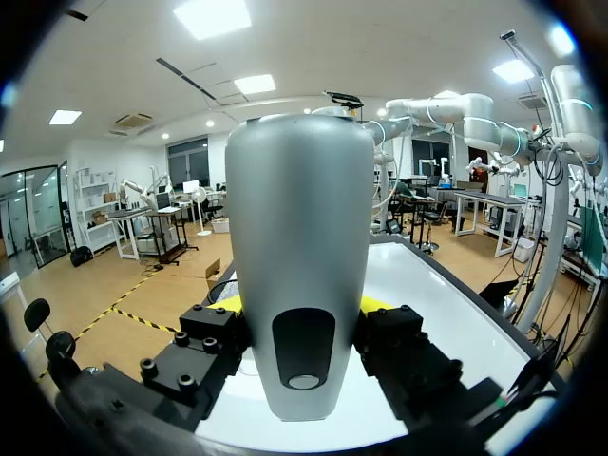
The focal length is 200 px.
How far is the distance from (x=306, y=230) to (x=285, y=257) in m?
0.012

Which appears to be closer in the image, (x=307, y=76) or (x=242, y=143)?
(x=242, y=143)

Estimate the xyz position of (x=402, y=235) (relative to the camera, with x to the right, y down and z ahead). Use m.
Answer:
(1.174, 0.159, 2.191)

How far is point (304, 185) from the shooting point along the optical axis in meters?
0.061

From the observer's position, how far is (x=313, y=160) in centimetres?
5.9

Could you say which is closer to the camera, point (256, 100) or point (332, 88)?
point (332, 88)

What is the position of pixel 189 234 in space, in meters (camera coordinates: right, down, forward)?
(-2.466, 0.268, 3.844)

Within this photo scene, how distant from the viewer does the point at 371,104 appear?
3.669 metres

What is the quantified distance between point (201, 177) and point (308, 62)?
4.600m

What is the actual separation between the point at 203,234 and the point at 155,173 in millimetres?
1591

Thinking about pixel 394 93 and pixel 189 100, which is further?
pixel 394 93

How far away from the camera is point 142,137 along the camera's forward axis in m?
3.522

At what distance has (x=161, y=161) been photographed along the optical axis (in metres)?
5.051

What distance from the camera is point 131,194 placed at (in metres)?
3.560

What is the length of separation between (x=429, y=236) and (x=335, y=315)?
9.959 feet

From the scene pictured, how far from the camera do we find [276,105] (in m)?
3.667

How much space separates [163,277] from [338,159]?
2655 millimetres

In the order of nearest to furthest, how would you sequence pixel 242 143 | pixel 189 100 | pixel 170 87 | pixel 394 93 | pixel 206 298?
1. pixel 242 143
2. pixel 206 298
3. pixel 170 87
4. pixel 189 100
5. pixel 394 93

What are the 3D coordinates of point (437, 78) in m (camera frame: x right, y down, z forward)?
(2.144, -2.302, 2.048)

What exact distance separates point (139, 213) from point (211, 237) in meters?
1.507

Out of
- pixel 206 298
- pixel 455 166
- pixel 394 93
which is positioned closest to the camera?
pixel 206 298

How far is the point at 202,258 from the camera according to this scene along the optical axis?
2554 mm

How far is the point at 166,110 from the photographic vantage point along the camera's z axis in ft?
9.066
